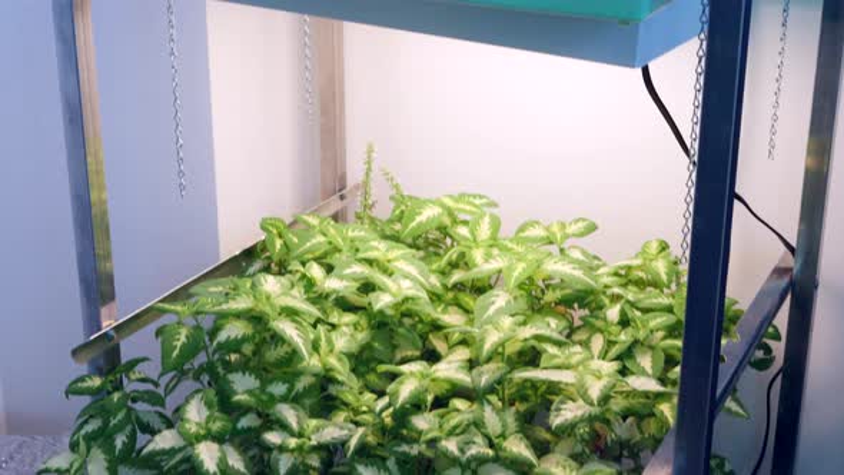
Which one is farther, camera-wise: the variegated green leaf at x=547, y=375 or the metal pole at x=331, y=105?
the metal pole
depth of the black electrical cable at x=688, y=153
about 2.55 m
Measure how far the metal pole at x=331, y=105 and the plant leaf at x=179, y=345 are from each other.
about 0.70 m
